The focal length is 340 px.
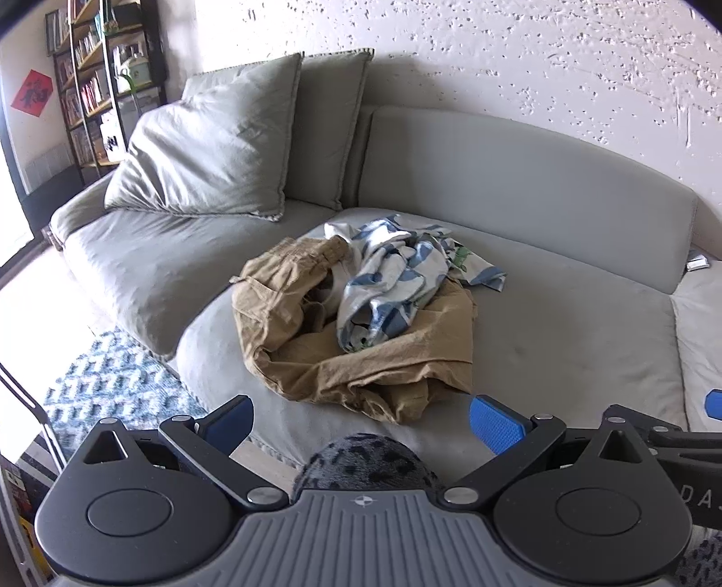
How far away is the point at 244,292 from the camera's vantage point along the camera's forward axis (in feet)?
1.426

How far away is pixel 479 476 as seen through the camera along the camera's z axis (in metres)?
0.067

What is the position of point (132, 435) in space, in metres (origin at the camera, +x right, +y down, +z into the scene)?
(-0.070, 0.035, 0.079)

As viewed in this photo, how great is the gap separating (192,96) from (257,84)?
333 mm

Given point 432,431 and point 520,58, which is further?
point 520,58

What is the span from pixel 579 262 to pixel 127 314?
35.96 inches

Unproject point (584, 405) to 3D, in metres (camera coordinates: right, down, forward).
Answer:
(0.274, 0.110, 0.350)

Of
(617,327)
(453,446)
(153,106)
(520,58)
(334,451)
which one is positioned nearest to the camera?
(334,451)

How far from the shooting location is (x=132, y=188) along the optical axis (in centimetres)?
86.7

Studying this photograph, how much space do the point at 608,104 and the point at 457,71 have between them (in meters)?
0.387

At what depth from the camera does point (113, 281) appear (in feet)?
1.933

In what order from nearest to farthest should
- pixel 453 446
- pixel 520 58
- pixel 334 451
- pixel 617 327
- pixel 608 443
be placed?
pixel 608 443, pixel 334 451, pixel 453 446, pixel 617 327, pixel 520 58

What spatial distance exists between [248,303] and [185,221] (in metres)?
0.533

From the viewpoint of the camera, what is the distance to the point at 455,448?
0.321m

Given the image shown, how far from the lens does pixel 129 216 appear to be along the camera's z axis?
0.856 meters

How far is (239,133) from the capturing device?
695mm

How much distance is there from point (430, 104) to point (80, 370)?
4.381ft

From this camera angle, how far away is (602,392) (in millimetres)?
360

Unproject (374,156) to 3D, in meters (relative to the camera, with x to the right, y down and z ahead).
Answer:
(0.021, -0.417, 0.800)

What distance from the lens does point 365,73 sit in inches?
28.12

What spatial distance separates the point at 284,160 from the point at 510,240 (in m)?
0.551

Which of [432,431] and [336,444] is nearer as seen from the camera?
[336,444]

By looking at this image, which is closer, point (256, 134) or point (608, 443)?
point (608, 443)
